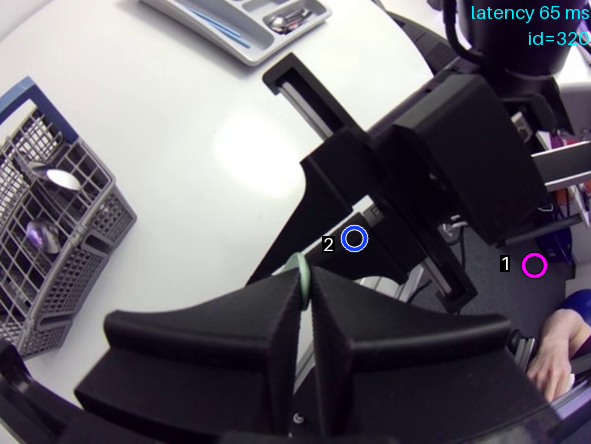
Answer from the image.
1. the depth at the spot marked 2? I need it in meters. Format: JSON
{"value_m": 0.121}
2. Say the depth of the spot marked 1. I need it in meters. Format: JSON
{"value_m": 1.800}
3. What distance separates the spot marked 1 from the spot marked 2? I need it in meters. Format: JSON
{"value_m": 2.725}
